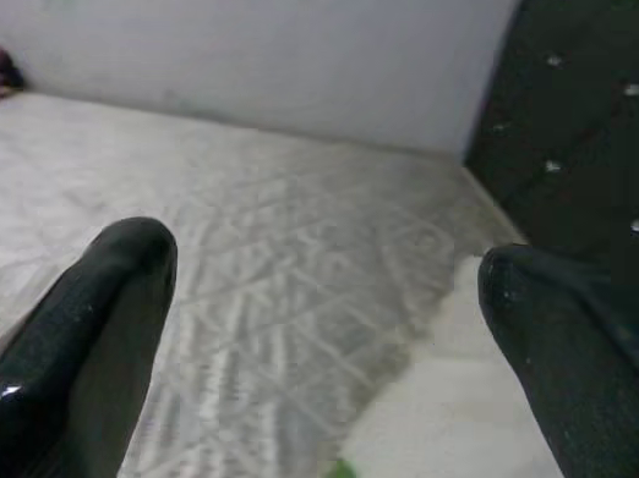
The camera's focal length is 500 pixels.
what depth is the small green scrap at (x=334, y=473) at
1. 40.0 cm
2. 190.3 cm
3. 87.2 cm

1.

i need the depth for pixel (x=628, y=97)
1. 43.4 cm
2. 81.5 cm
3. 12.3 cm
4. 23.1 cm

2.

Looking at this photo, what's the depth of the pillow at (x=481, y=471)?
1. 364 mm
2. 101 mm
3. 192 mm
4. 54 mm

1.

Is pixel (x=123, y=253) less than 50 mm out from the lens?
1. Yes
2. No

2.

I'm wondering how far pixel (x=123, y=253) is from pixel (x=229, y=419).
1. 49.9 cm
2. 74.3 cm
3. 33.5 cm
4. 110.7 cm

1.

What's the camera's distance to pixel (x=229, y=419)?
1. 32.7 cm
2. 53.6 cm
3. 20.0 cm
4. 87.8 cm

2.

